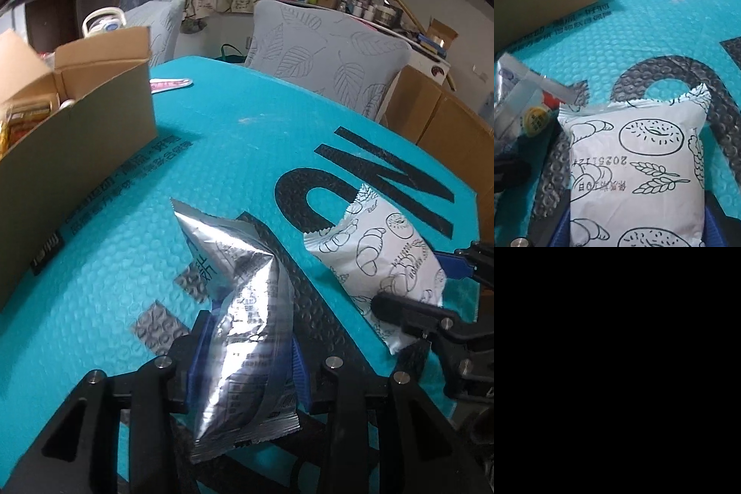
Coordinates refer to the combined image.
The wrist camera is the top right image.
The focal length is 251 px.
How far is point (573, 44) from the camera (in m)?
0.224
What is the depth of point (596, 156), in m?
0.103
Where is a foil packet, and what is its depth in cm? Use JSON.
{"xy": [514, 123], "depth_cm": 13.8}
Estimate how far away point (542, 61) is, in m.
0.220
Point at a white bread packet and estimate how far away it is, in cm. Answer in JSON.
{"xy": [640, 180], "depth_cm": 9.5}
